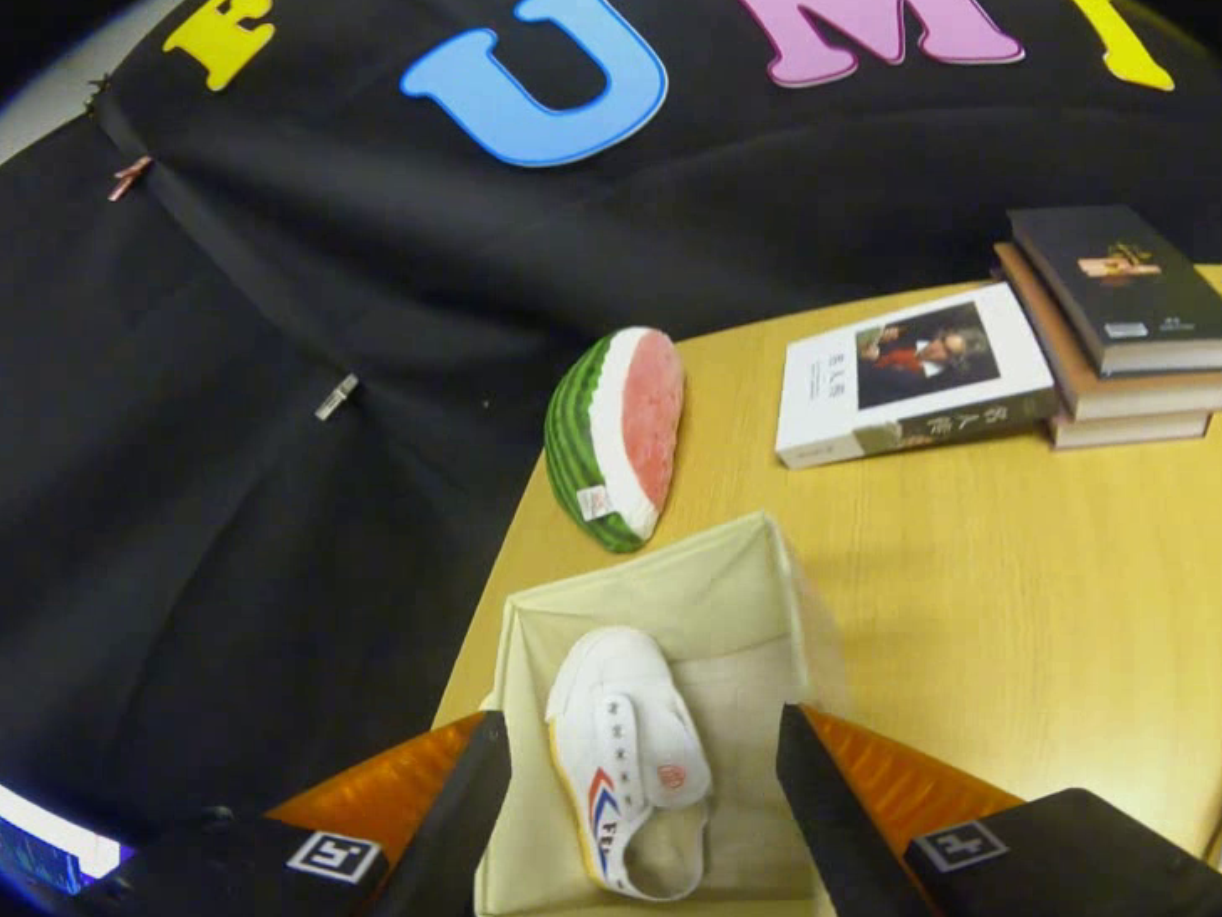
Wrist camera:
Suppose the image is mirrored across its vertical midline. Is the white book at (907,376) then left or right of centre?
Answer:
left
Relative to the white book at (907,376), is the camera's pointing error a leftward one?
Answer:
yes
